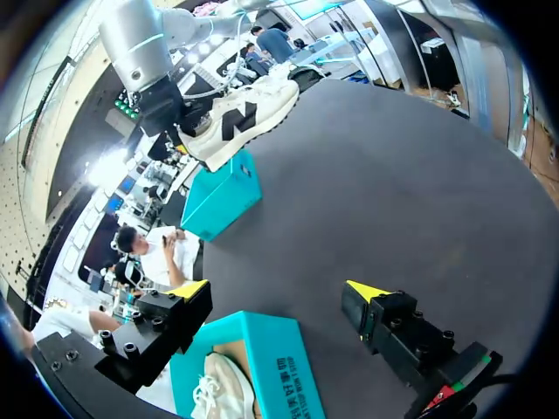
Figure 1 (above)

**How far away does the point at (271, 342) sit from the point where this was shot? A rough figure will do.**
Approximately 23 cm

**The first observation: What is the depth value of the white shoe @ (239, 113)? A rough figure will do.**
Approximately 33 cm

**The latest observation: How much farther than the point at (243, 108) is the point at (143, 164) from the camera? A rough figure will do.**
Approximately 482 cm

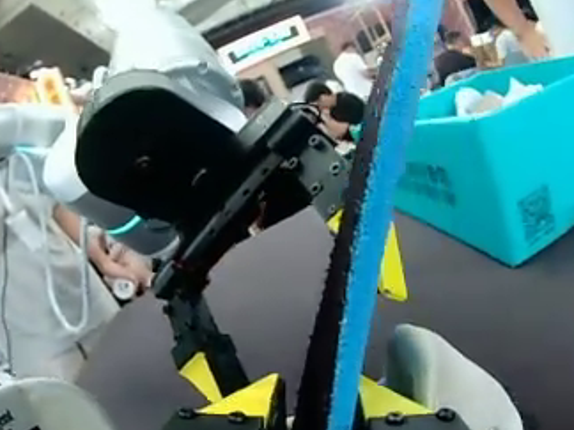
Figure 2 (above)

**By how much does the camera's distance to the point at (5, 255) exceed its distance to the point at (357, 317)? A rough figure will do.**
Approximately 69 cm

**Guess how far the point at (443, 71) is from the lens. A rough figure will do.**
Approximately 353 cm

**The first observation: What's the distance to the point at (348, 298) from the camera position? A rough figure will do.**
Approximately 10 cm

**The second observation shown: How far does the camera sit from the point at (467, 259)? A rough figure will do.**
Approximately 35 cm

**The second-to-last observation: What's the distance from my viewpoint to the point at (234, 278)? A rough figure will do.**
Approximately 51 cm

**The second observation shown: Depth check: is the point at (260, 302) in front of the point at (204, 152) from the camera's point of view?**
No

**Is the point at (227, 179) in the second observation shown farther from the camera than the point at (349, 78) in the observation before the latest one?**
No

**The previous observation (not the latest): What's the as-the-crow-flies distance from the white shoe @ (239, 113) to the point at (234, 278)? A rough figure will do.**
Approximately 43 cm

